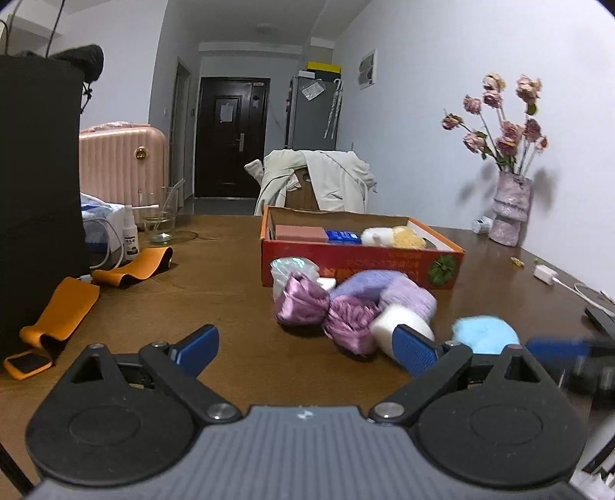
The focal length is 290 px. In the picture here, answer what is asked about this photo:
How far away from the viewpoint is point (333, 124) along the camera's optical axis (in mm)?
2971

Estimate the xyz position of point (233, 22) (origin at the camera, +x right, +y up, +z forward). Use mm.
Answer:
(-981, 3123, 2786)

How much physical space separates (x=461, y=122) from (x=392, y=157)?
39.14 inches

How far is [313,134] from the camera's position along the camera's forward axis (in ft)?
9.802

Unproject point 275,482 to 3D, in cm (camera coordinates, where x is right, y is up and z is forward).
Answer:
(-0.6, -3.9, 3.8)

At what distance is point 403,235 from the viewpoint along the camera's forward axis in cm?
54.1

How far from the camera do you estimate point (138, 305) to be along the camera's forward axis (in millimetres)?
318

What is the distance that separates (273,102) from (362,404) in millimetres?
4907

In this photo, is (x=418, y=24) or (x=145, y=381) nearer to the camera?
(x=145, y=381)

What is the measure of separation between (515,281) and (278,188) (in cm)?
100.6

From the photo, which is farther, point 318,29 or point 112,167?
point 318,29

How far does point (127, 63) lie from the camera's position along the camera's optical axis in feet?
6.207

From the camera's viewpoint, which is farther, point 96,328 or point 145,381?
point 96,328

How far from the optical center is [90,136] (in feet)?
1.487

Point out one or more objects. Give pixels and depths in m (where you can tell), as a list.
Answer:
- red cardboard box (357, 265)
- white charger (545, 273): 0.506 m
- glass (159, 227)
- white sponge (389, 322)
- black bag (37, 192)

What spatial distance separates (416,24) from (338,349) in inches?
77.26

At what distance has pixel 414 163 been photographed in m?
1.520

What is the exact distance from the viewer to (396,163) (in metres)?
1.743
